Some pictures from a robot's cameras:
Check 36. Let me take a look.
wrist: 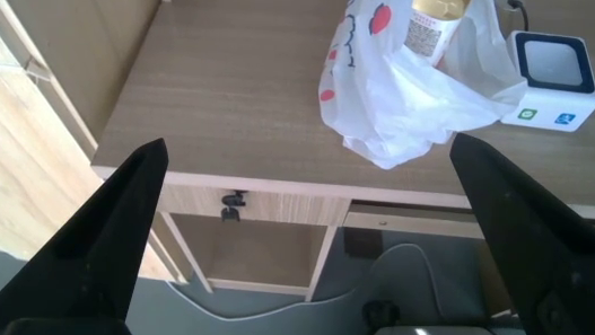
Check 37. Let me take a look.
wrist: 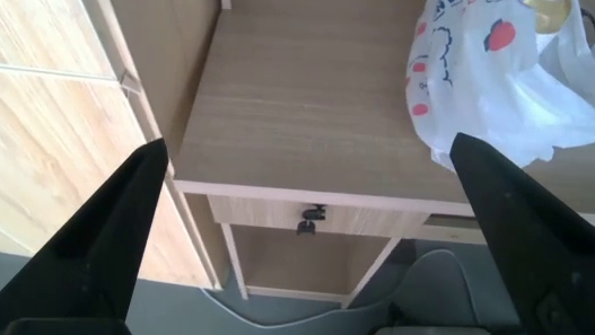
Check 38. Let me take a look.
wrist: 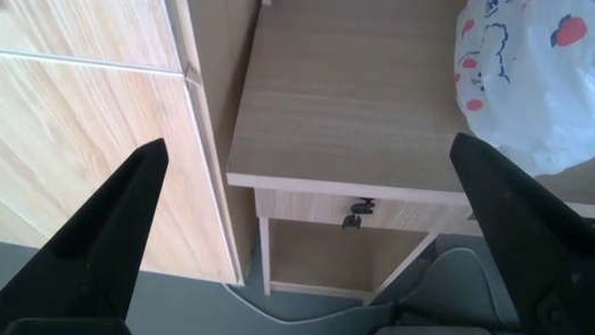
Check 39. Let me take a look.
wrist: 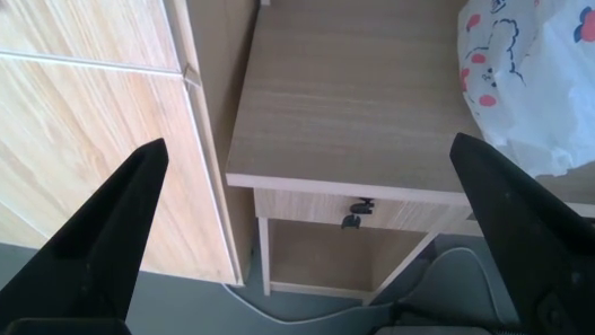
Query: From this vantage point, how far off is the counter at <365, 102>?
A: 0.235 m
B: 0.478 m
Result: B
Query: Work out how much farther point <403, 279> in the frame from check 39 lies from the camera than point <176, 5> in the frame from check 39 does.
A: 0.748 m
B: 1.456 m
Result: A
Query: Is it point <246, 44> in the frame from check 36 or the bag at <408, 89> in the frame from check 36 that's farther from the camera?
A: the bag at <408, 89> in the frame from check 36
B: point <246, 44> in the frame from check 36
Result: B
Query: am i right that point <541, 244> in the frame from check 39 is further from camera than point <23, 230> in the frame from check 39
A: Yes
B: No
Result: B
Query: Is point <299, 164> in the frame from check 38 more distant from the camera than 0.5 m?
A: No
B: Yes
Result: A
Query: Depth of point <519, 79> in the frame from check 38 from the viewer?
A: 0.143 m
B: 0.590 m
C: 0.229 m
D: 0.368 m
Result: D
